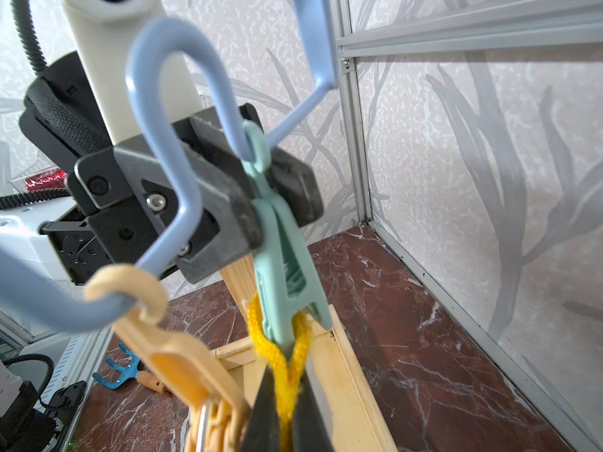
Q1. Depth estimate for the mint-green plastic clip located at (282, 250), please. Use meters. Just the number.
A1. 0.075

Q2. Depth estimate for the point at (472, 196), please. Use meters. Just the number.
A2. 0.370

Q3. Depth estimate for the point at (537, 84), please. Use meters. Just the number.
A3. 0.251

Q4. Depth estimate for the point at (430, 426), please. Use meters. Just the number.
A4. 0.340

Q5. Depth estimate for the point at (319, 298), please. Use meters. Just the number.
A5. 0.091

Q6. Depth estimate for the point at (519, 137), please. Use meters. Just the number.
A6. 0.282

